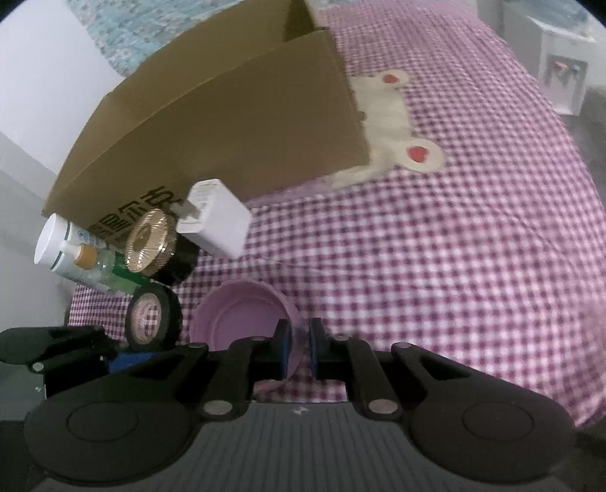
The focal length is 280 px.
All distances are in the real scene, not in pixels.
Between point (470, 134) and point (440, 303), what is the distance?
0.438 feet

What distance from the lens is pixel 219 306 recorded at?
16.3 cm

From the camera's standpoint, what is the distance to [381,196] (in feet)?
0.592

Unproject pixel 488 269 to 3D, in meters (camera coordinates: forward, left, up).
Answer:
(0.136, -0.107, -0.006)

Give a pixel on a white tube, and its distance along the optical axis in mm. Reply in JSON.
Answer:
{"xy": [57, 242], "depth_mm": 172}

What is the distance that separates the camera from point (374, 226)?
17.5cm

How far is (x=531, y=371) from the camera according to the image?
0.347ft

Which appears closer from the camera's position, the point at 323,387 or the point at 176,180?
the point at 323,387

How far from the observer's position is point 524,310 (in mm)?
119

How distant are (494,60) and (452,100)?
0.098 metres

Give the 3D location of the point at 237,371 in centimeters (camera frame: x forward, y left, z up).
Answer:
(7.3, 1.7, -3.1)

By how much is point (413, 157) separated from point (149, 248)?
0.671ft

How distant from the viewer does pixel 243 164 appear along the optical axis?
18.6 cm

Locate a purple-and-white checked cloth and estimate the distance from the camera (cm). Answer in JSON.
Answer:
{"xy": [454, 246], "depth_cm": 14.9}

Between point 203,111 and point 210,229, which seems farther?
point 210,229

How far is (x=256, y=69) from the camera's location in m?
0.120

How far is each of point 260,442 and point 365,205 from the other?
0.162m

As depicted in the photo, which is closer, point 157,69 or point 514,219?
point 514,219

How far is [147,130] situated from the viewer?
5.63 inches
